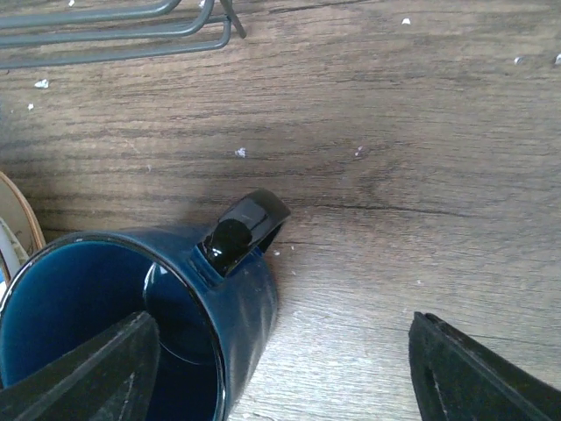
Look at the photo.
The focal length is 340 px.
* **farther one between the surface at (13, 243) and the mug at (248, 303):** the surface at (13, 243)
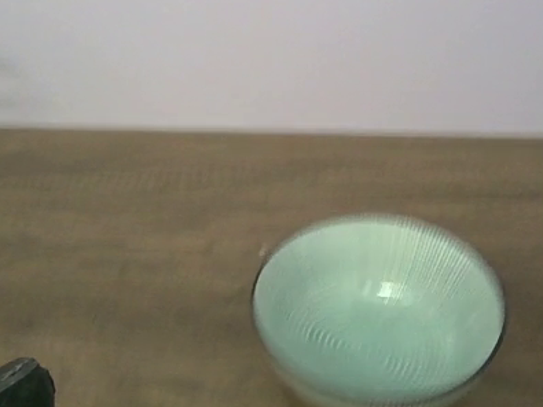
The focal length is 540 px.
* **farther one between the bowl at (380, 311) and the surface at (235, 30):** the surface at (235, 30)
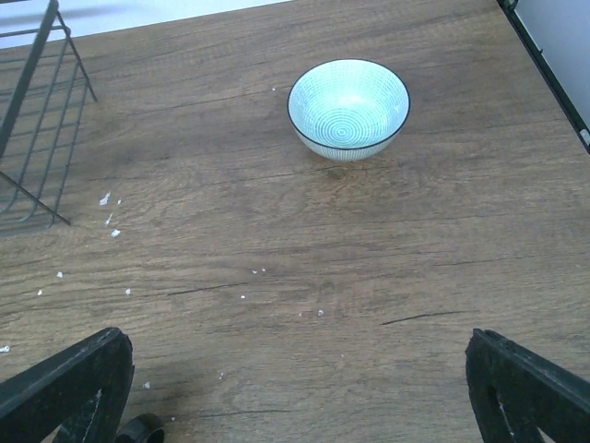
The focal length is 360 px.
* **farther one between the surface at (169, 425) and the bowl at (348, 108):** the bowl at (348, 108)
